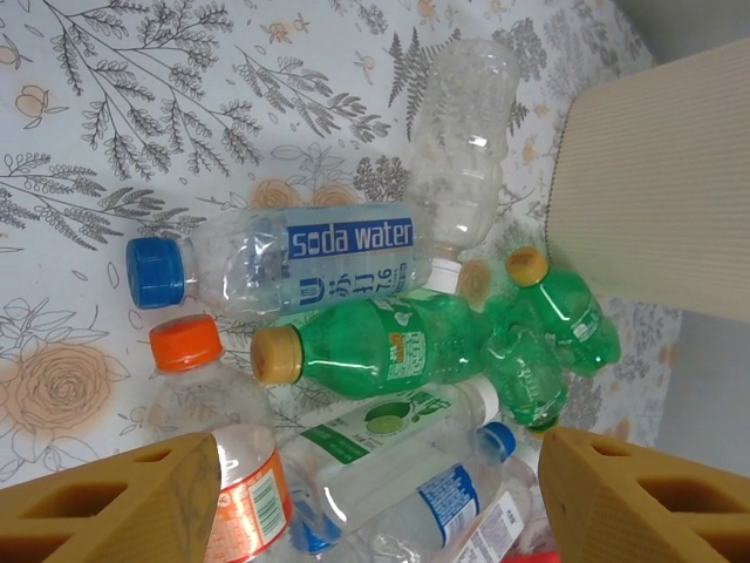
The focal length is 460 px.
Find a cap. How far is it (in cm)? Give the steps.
Position in the image: (152, 257)
Opposite edges: (151, 238), (159, 306)
Span in the image = sqrt((159 - 151)^2 + (306 - 238)^2) = 68 px
Actual span: about 3.0 cm
Distance = focal length * actual span / span in the image = 460 * 3.0 / 68 = 20.3 cm
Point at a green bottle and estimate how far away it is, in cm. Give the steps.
Position in the image: (379, 346)
Opposite edges: (363, 302), (379, 394)
Span in the image = sqrt((379 - 363)^2 + (394 - 302)^2) = 93 px
Actual span: about 5.4 cm
Distance = focal length * actual span / span in the image = 460 * 5.4 / 93 = 26.7 cm
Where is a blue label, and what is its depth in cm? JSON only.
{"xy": [449, 493], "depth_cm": 31.7}
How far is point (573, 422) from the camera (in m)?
0.511
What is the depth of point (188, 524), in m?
0.081
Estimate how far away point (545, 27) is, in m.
0.410
